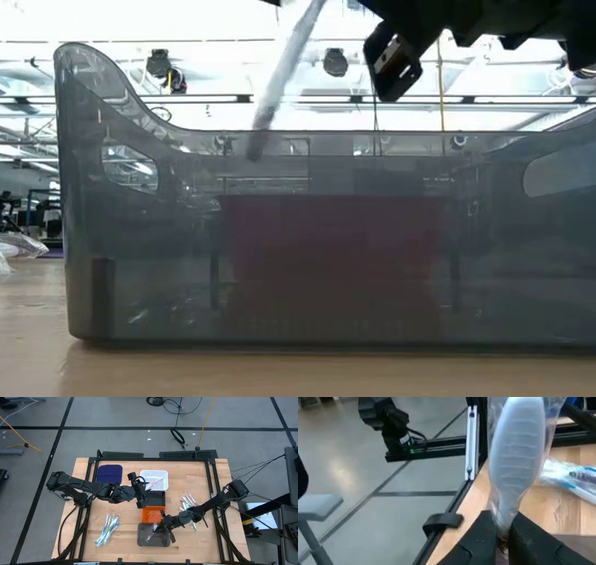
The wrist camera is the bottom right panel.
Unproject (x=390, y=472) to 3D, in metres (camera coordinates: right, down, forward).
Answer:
(-0.557, -0.081, 2.775)

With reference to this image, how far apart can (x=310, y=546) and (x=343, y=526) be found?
1.30 m

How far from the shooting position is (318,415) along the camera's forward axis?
5405 millimetres

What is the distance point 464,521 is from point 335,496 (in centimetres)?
49.4

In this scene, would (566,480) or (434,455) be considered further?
(434,455)

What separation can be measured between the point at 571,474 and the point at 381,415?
0.43 metres

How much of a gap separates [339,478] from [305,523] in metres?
2.38

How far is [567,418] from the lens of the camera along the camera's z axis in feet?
1.79

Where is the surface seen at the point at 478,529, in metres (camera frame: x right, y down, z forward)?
(0.010, 0.015, 0.085)

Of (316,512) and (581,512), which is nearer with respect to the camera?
(581,512)

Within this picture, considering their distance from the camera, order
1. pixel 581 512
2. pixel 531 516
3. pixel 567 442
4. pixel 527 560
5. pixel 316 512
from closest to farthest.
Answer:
1. pixel 527 560
2. pixel 581 512
3. pixel 531 516
4. pixel 567 442
5. pixel 316 512

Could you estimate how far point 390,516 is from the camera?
2.06m

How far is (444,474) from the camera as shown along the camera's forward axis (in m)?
2.38

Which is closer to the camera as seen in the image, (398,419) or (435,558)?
(435,558)

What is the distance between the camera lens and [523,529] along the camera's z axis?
8.4 cm

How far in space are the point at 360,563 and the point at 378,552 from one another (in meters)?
0.12

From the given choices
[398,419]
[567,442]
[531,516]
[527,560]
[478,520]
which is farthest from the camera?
[398,419]

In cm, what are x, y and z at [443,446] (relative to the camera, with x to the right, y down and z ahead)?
(-0.5, -8.2, 64.0)

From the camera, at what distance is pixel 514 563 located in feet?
0.28

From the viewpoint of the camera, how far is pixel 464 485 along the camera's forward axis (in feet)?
1.58

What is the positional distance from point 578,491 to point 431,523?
0.704 ft

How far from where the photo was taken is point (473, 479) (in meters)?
0.49
